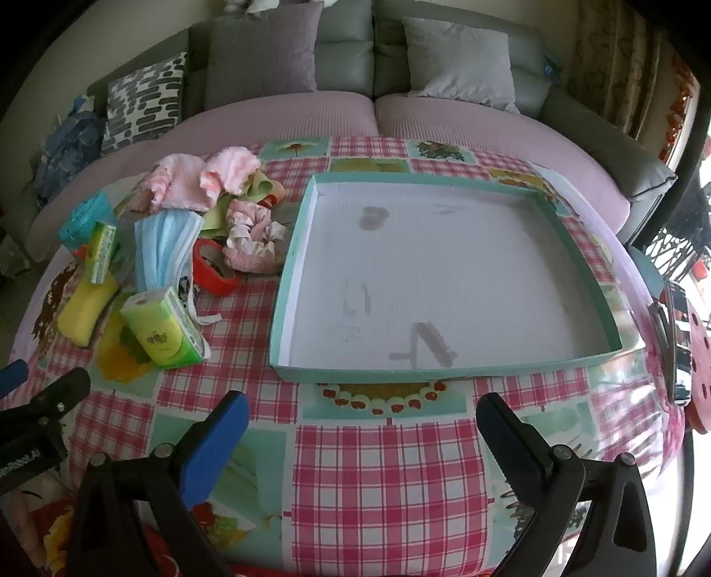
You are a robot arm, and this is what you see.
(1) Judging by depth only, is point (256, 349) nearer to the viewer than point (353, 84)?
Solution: yes
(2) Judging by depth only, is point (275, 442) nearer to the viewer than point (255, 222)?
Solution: yes
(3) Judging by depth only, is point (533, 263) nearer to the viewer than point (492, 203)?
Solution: yes
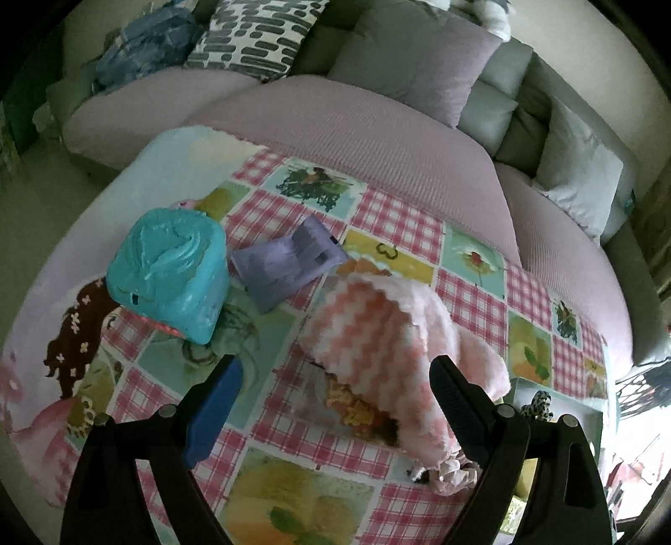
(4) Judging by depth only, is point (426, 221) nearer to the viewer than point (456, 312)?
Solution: no
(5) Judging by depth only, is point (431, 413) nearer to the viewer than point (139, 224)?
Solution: yes
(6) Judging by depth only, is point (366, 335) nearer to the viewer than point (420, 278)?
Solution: yes
